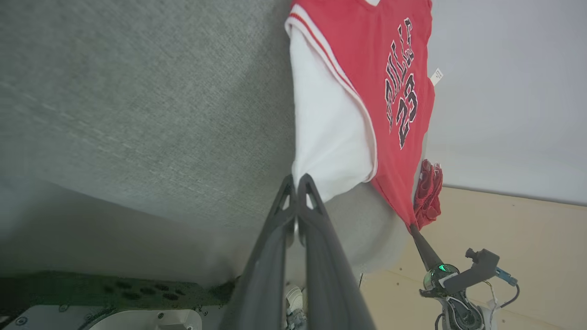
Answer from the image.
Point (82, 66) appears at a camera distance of 8.8 centimeters.
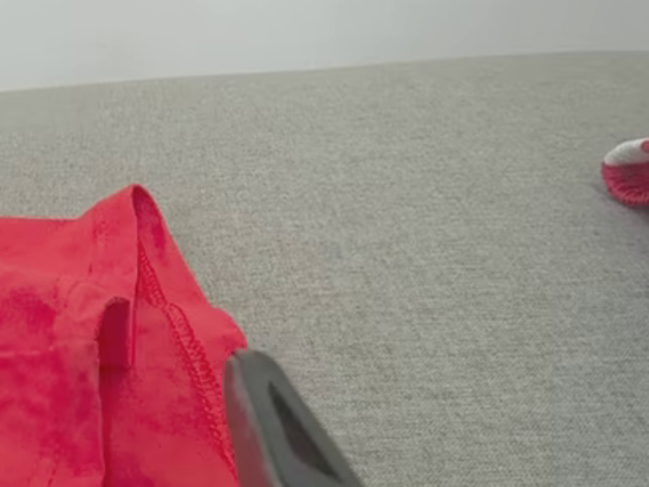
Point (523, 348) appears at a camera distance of 24.7 centimeters.
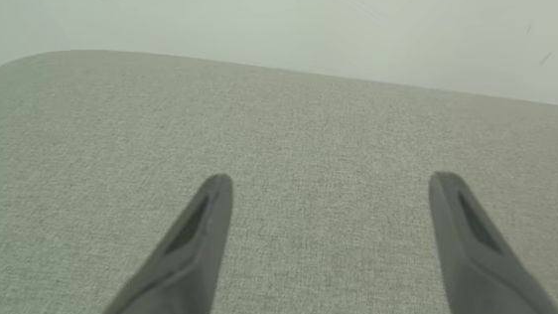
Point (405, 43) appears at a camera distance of 60.6 centimeters.
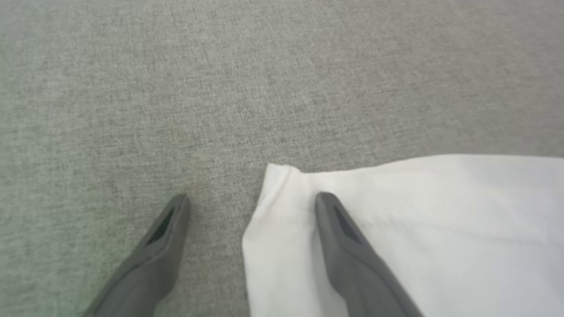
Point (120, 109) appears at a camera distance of 11.9 centimeters.
